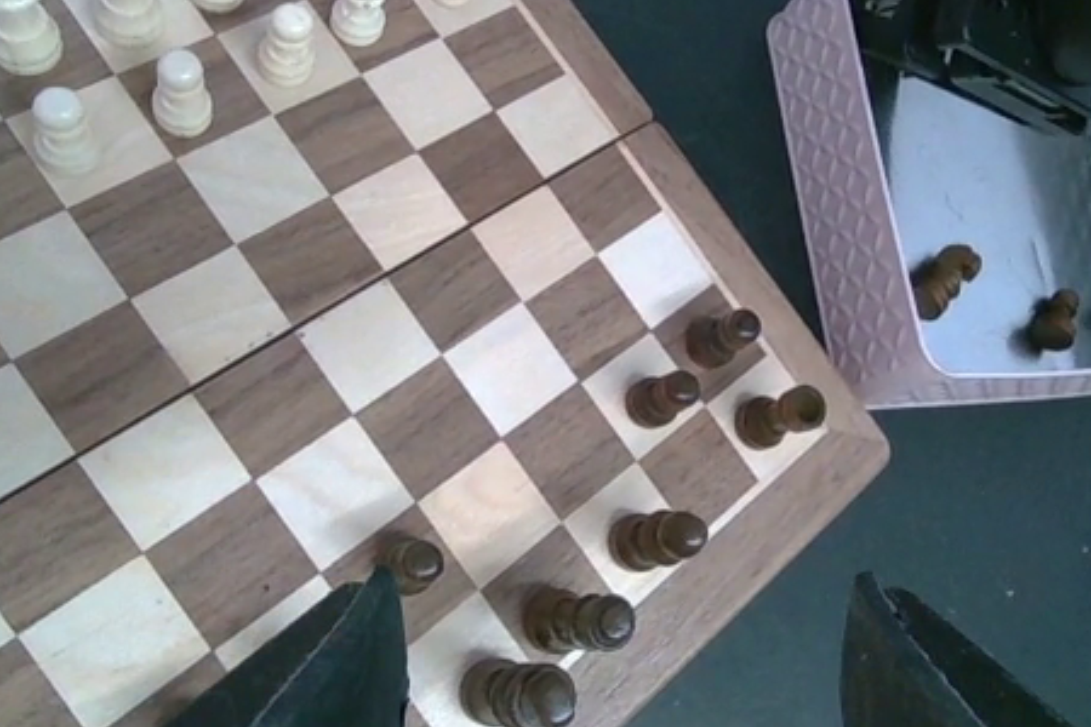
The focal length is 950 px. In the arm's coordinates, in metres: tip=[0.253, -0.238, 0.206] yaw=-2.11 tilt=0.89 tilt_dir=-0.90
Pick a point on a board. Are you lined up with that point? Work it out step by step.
Board: at (437, 374)
Going straight down, the gripper lands at: (363, 654)
Gap right in the image ≈ 0.013 m
Gap up in the image ≈ 0.076 m
Image right, in the arm's axes = (cos(yaw), sin(yaw)) = (cos(-2.11), sin(-2.11)) = (-0.513, -0.858)
Image up, in the arm's axes = (-sin(yaw), cos(yaw)) = (0.858, -0.513)
Move = gap right × image right + gap up × image up = 0.013 × (-0.513, -0.858) + 0.076 × (0.858, -0.513) = (0.059, -0.050) m
Target = tip + move = (0.253, -0.238) + (0.059, -0.050) = (0.312, -0.288) m
Length of the move = √(0.059² + (-0.050)²) = 0.077 m
Lined up (within 0.02 m)? 0.077 ≥ 0.02, so no
